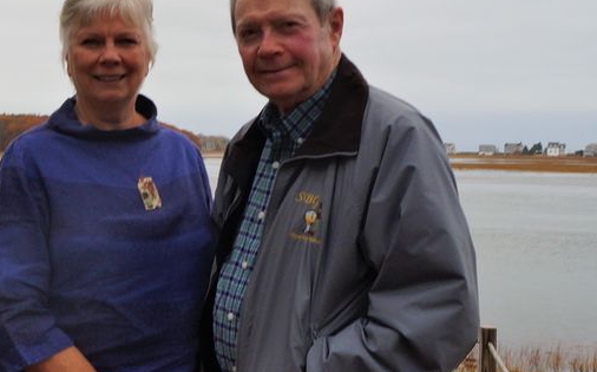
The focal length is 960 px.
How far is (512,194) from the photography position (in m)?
69.2

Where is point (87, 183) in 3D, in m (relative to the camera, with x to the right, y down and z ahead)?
(-0.55, -0.01, 2.50)

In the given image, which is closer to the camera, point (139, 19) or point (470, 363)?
point (139, 19)

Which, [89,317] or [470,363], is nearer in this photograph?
[89,317]

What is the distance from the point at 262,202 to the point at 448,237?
0.59m

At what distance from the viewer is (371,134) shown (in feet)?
7.69

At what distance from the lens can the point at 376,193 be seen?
227 cm

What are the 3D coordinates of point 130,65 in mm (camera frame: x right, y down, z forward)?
(-443, -317, 2539)

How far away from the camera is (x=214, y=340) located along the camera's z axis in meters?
2.67

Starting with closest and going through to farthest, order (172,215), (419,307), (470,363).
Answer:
(419,307), (172,215), (470,363)

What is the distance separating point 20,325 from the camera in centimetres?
239

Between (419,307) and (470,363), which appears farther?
(470,363)

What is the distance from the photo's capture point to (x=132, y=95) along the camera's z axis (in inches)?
102

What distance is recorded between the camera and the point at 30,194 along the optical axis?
242cm

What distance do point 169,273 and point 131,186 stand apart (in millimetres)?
257

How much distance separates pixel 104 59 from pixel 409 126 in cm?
82

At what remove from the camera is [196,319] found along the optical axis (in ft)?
8.78

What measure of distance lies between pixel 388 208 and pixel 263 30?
0.60 metres

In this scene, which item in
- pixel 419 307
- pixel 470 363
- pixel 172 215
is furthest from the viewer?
pixel 470 363

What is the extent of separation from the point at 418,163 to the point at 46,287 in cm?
98

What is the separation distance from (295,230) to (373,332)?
1.06ft

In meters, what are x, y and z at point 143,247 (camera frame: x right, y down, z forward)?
(-0.41, 0.16, 2.53)

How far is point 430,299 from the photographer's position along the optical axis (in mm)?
2205
